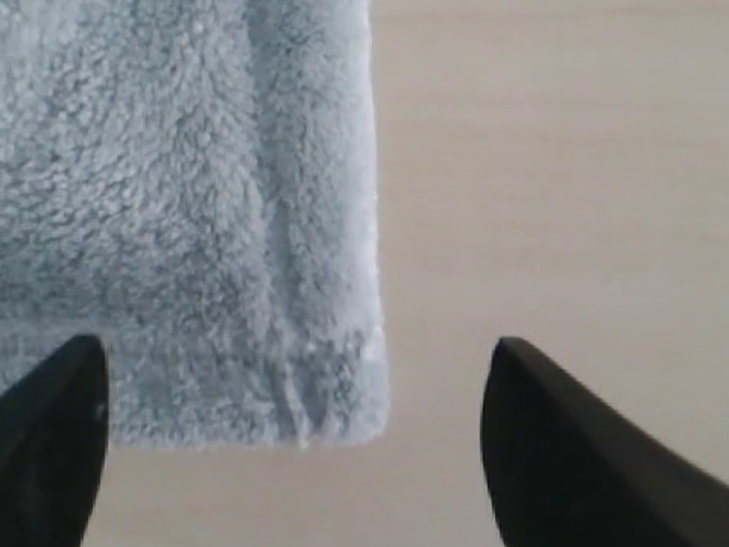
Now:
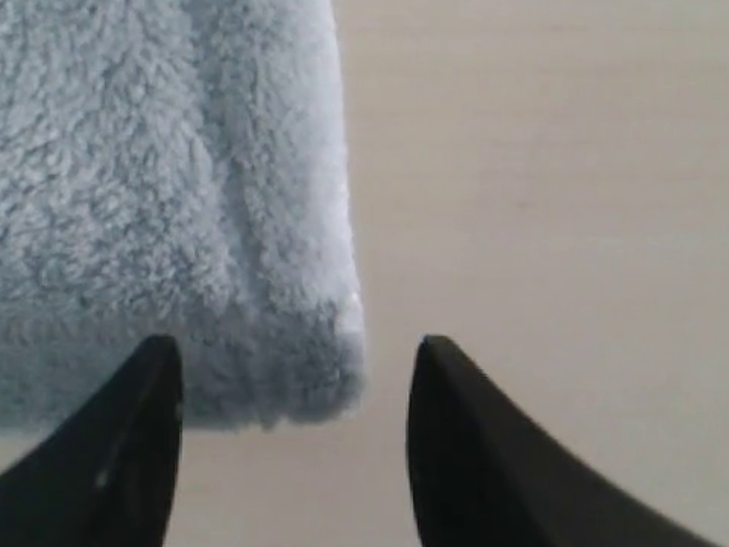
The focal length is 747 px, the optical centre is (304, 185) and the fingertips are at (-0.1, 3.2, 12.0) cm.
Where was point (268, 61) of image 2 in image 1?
[315, 117]
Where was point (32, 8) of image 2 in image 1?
[124, 66]
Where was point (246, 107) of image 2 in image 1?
[295, 154]
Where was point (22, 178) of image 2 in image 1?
[100, 208]
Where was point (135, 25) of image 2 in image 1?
[207, 83]
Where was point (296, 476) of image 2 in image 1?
[324, 495]
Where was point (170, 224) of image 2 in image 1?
[223, 254]
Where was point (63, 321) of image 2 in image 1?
[122, 337]
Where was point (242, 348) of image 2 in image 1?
[278, 370]
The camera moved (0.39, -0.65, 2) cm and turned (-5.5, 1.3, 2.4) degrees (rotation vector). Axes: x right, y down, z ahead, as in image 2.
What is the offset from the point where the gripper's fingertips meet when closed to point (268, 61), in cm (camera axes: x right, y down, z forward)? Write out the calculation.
Match in image 1: (315, 117)
Lens distortion: small
Without the rotation = (315, 117) rotated by (5.5, -1.3, -2.4) degrees = (294, 44)
Shift in x = 294 - 268 = 26 px
Pixels from centre = 294 - 304 = -10 px
Depth = (focal length × move right - pixels from centre × move ahead) / shift = (747 × 0.39 - (-10) × 2) / 26 = (291.33 - (-20)) / 26 = 311.33 / 26 = 12.0 cm
Right of the camera = (x - centre x) × depth / focal length = (268 - 304) × 12.0 / 747 = -0.6 cm
Down from the camera = (y - centre y) × depth / focal length = (61 - 185) × 12.0 / 747 = -2.0 cm
From the fingertips = (right, down, depth) - fingertips = (-0.6, -2.0, 12.0) - (-0.1, 3.2, 12.0) = (-0.5, -5.2, 0.0) cm
Would the fingertips close on that exact spot? no
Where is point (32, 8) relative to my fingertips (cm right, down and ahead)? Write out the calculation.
Match in image 1: (124, 66)
Lens distortion: small
Without the rotation = (124, 66) rotated by (5.5, -1.3, -2.4) degrees = (96, -2)
Shift in x = 96 - 32 = 64 px
Pixels from centre = 96 - 304 = -208 px
Depth = (focal length × move right - pixels from centre × move ahead) / shift = (747 × 0.39 - (-208) × 2) / 64 = (291.33 - (-416)) / 64 = 707.33 / 64 = 11.1 cm
Right of the camera = (x - centre x) × depth / focal length = (32 - 304) × 11.1 / 747 = -4.0 cm
Down from the camera = (y - centre y) × depth / focal length = (8 - 185) × 11.1 / 747 = -2.6 cm
From the fingertips = (right, down, depth) - fingertips = (-4.0, -2.6, 11.1) - (-0.1, 3.2, 12.0) = (-3.9, -5.8, -0.9) cm
Would the fingertips close on that exact spot? no
